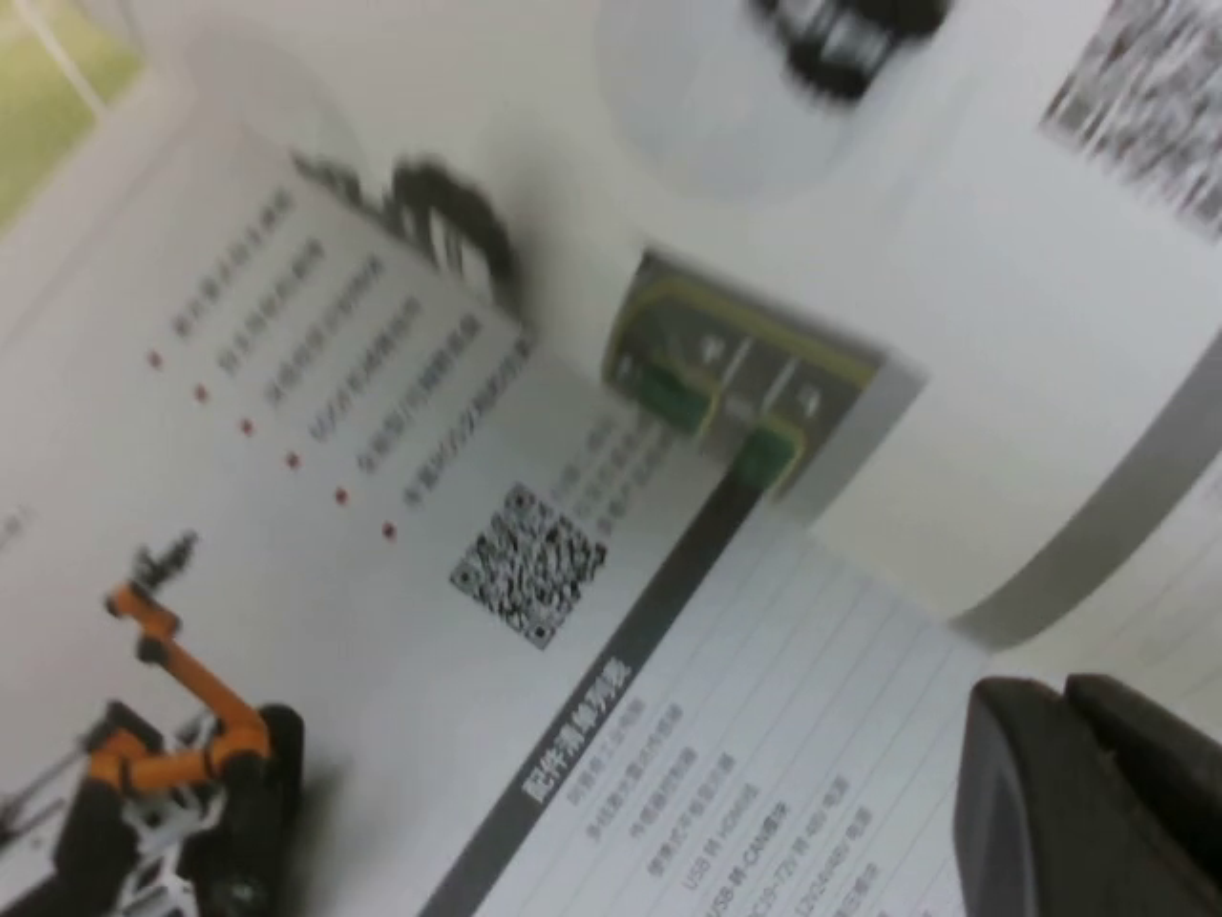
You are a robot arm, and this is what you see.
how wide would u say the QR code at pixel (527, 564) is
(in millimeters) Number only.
22
